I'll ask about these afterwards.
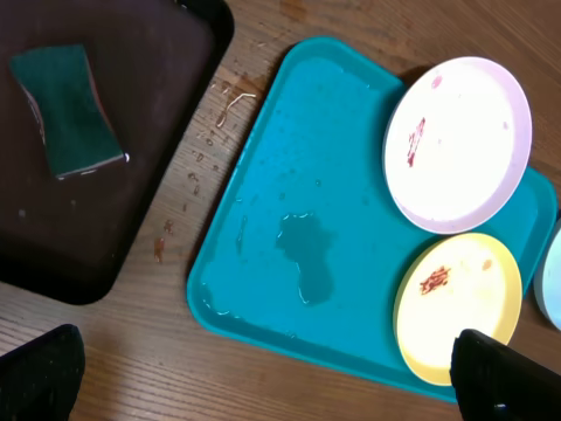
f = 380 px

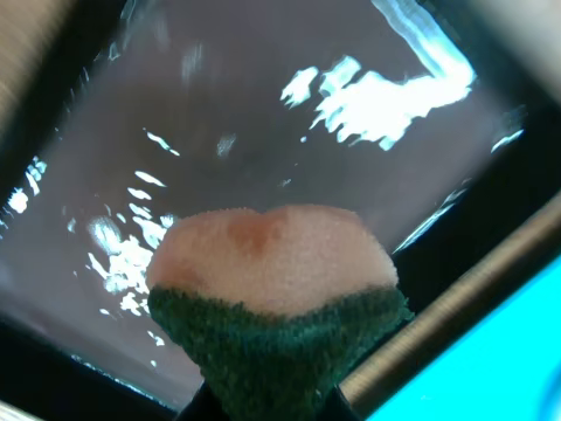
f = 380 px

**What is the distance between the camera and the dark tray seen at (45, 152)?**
6.8 inches.

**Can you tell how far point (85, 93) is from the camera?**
6.5 inches.

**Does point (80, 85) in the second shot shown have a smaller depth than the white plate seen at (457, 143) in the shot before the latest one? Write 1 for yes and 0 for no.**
1

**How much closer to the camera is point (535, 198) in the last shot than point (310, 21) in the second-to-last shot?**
8.2 inches.

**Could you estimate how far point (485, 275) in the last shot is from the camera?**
8.5 inches.

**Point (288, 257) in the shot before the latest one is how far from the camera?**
15.3 inches.

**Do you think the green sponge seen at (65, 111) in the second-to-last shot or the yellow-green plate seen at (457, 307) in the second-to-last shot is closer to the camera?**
The green sponge.

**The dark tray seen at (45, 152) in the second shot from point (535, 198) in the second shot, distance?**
8.6 inches.

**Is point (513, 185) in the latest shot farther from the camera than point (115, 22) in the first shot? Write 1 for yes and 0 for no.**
0

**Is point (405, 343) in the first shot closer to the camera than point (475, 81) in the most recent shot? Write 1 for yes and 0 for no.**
0

